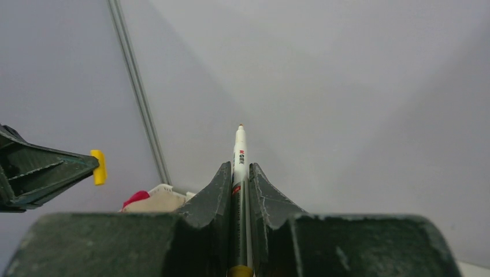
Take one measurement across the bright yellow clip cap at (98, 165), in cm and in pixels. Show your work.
Actual size ≈ 4.2 cm
Edges: (96, 149), (101, 184)
Apparent size = √((101 - 96)² + (184 - 149)²) = 35 px
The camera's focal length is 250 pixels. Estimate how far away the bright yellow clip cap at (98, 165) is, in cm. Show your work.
Distance = focal length · actual size / apparent size = 250 · 4.2 / 35 = 30.0 cm
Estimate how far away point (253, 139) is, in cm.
79.0
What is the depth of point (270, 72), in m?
0.677
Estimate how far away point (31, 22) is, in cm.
65.1
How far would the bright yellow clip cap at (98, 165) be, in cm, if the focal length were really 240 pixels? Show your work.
Distance = focal length · actual size / apparent size = 240 · 4.2 / 35 = 28.8 cm
